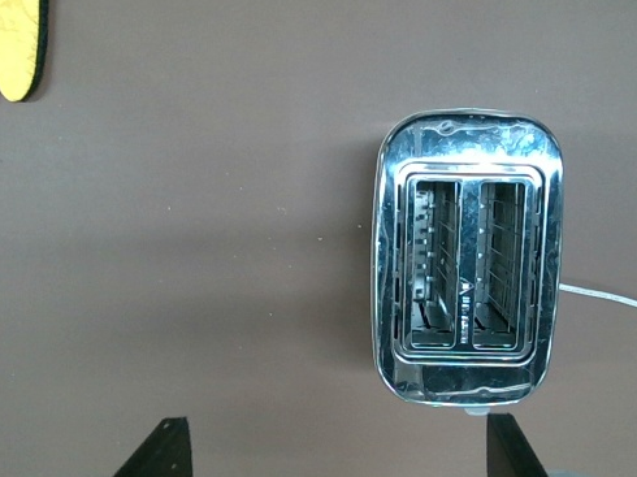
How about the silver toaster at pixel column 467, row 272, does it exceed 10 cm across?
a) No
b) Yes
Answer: b
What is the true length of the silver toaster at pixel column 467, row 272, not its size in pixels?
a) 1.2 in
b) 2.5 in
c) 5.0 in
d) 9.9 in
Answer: d
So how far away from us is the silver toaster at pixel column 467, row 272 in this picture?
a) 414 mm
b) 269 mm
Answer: a
